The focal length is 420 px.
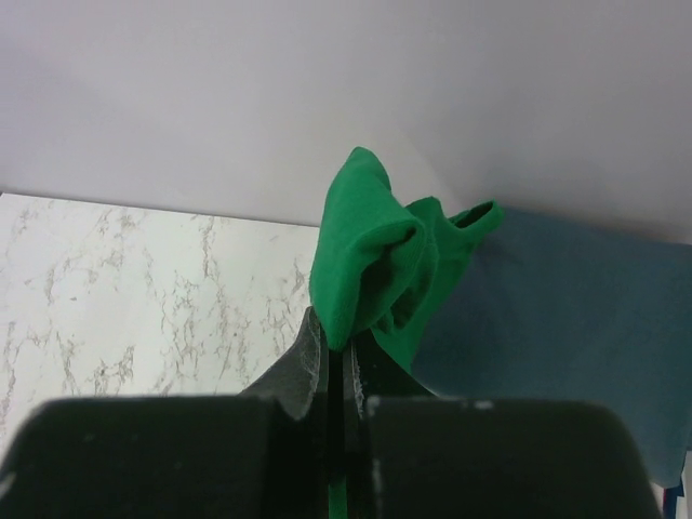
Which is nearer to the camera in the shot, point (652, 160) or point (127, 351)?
point (652, 160)

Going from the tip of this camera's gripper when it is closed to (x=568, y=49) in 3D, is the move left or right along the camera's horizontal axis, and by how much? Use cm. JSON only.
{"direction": "right", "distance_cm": 14.9}

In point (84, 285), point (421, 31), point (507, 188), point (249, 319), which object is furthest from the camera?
point (84, 285)

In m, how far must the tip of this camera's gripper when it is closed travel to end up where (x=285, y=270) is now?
0.453

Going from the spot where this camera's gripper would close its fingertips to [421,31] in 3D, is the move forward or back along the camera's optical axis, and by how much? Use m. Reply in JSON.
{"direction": "forward", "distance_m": 0.141}

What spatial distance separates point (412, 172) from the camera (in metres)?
0.441

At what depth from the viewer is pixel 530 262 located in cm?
40.6

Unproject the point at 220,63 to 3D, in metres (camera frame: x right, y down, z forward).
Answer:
(-0.107, -0.171, 0.364)

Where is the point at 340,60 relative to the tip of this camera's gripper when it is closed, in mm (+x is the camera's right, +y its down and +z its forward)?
(-1, -178, 181)

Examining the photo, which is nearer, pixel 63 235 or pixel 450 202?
pixel 450 202

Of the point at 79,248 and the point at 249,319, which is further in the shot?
the point at 79,248

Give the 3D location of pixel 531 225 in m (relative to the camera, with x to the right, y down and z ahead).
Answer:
(0.187, -0.035, 0.421)

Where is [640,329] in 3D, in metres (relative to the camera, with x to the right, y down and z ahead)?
(0.267, 0.062, 0.376)

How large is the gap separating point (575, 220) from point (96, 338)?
0.654 m

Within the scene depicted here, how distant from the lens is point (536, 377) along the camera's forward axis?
0.366 m

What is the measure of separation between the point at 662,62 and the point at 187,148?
46.1 cm

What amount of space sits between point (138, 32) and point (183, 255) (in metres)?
0.354

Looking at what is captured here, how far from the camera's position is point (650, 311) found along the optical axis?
1.247 feet

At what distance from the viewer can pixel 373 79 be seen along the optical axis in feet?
1.115

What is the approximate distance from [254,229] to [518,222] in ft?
1.233

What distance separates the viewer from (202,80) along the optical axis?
39.0 cm

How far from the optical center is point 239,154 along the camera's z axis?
493 mm

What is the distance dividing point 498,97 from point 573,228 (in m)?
0.168

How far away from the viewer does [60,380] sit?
60.4 cm

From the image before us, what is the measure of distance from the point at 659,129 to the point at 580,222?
0.472 ft

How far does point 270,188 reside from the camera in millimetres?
549

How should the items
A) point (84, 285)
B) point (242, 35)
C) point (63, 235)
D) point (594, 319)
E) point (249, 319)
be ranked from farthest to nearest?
point (63, 235) → point (84, 285) → point (249, 319) → point (594, 319) → point (242, 35)
